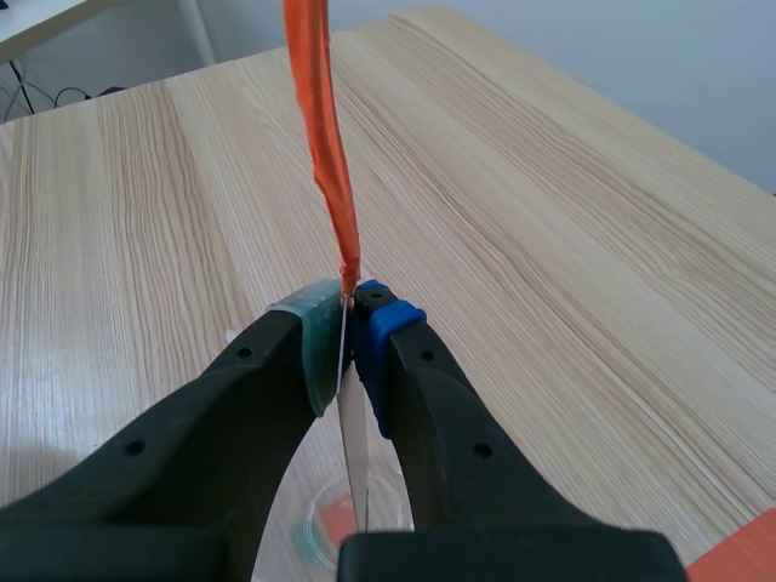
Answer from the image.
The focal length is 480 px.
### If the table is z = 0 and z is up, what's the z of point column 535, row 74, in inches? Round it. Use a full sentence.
Measured up from the table, point column 535, row 74 is at 0 inches.

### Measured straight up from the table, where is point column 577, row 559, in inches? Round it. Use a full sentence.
Point column 577, row 559 is 8 inches above the table.

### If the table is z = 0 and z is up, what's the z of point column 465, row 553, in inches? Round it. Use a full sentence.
Measured up from the table, point column 465, row 553 is at 8 inches.

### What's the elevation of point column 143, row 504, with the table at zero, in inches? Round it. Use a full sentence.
Point column 143, row 504 is 8 inches above the table.

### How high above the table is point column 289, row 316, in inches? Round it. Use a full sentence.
Point column 289, row 316 is 7 inches above the table.

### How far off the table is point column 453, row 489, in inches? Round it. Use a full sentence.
Point column 453, row 489 is 8 inches above the table.

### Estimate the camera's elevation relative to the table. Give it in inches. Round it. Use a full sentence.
The lens's height over the table is 10 inches.

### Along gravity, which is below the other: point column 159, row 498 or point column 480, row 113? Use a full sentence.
The one that's lower is point column 480, row 113.

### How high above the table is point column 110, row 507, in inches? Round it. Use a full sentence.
Relative to the table, the height of point column 110, row 507 is 8 inches.

